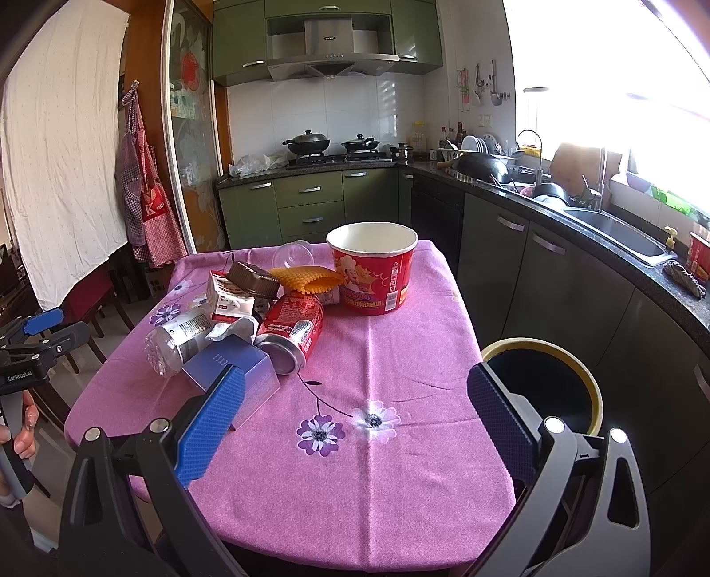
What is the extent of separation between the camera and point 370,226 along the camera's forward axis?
442mm

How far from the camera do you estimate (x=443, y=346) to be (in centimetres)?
32.6

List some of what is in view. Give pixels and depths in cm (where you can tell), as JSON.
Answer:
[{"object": "red soda can", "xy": [293, 329], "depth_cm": 29.6}, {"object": "box", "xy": [255, 383], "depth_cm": 25.2}, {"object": "cloth", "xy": [377, 466], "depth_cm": 20.4}, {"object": "bucket", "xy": [377, 271], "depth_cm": 35.1}, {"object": "bottle", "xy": [182, 337], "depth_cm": 27.5}, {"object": "sink", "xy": [621, 231]}]

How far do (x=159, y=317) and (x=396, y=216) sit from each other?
1.777 metres

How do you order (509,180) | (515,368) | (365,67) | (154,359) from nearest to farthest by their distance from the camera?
(154,359)
(515,368)
(509,180)
(365,67)

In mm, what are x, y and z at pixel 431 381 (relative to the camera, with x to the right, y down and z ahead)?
(87, 97, 282)

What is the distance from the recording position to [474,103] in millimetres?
1415

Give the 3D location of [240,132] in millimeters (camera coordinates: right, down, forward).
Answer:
(-923, -1331, 1832)

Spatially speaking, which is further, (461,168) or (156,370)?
(461,168)

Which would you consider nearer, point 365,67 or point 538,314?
point 538,314

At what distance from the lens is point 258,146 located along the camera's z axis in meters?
1.919

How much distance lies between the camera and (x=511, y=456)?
0.212ft

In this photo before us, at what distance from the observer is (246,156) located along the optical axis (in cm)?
182.8

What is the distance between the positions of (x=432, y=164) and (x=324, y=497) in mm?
1726

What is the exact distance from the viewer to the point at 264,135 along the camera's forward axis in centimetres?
188.4

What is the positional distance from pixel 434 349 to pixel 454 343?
0.029m

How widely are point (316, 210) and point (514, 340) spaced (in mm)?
1667

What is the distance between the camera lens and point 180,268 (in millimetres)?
584
